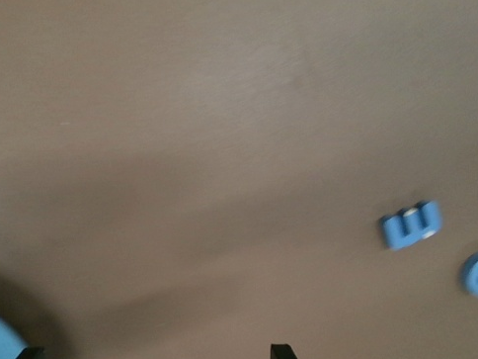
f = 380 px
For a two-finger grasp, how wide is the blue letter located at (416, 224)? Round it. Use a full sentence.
The physical width of the blue letter located at (416, 224) comes out to 2 cm.
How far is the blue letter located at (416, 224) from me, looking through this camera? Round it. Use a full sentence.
From the viewpoint of this photo, the blue letter located at (416, 224) is 26 cm away.
